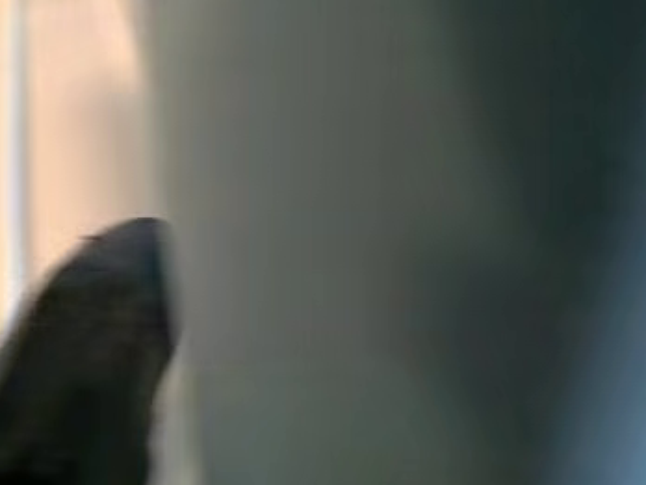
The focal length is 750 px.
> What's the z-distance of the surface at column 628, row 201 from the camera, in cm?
Estimated at 4.8cm.
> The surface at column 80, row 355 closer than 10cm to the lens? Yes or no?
Yes
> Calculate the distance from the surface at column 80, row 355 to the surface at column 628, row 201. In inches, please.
Estimated: 1.9in.
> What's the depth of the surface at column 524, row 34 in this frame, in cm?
Looks like 4.0cm.
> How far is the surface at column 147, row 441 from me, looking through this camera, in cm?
That's 7.3cm.
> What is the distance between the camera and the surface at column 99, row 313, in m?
Somewhere near 0.071m.
